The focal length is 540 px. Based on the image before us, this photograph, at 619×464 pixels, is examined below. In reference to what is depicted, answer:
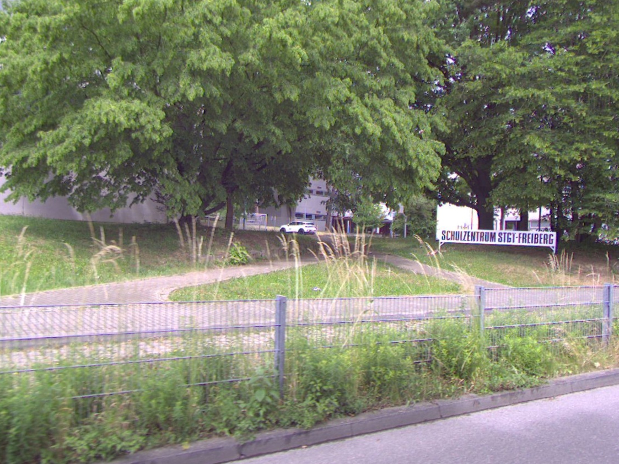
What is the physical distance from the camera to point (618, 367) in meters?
6.71

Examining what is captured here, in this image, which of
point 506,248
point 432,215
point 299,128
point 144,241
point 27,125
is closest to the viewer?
point 27,125

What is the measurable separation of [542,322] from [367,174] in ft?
35.1

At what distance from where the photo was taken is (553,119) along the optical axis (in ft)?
75.3

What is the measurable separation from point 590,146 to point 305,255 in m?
9.92

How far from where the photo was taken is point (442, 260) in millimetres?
19435

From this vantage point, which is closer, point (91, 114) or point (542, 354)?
point (542, 354)

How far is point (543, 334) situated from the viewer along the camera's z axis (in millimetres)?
6483

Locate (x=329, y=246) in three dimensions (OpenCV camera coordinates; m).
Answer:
(0.75, 0.54, 21.67)

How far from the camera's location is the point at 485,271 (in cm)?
1846

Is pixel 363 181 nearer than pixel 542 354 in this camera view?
No

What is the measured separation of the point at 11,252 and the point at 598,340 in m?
11.7

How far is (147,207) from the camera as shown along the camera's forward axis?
1045 inches

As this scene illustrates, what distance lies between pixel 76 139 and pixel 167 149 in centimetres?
289

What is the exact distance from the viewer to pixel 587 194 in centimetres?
2202

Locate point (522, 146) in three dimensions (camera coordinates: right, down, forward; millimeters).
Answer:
(8368, -3263, 22877)

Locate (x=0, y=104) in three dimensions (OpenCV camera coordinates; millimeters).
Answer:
(-8537, -3399, 14176)

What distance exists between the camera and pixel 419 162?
1600 cm

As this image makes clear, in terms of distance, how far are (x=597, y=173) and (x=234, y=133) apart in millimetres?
12976

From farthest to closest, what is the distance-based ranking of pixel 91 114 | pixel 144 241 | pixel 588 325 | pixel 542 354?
pixel 144 241
pixel 91 114
pixel 588 325
pixel 542 354

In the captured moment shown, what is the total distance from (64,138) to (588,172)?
18898 millimetres

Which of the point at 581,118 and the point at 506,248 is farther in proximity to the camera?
the point at 506,248

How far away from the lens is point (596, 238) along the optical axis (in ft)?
77.7
